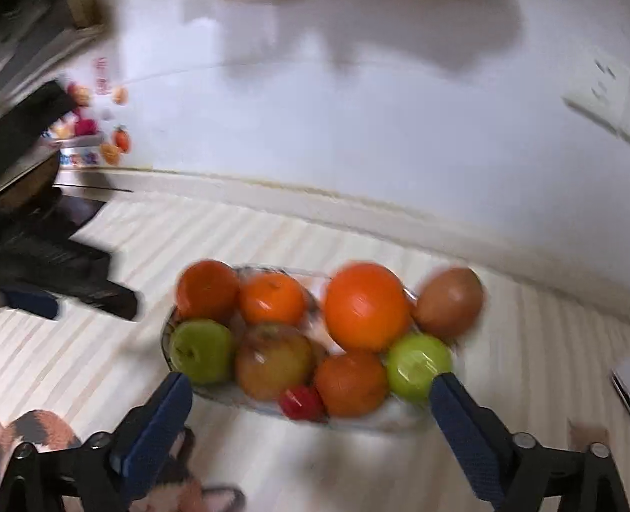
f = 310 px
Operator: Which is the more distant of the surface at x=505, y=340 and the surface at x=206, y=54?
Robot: The surface at x=206, y=54
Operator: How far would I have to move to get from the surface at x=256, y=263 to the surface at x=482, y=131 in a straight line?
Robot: About 30.8 cm
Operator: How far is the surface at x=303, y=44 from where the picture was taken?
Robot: About 30.7 cm
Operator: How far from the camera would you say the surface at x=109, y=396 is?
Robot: About 21.5 cm
